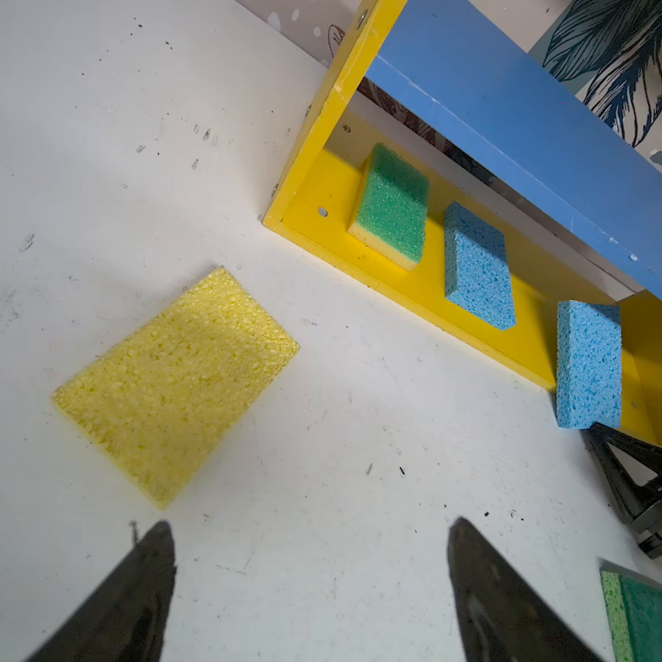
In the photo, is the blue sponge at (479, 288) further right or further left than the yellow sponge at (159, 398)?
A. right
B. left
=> A
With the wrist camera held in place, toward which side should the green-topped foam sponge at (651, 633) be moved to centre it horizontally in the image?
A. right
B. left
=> B
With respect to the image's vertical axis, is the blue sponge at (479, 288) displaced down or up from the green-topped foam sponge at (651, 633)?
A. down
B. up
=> B
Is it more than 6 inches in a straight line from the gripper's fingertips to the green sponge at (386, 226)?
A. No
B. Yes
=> B
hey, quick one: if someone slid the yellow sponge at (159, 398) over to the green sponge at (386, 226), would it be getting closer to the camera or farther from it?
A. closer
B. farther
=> B
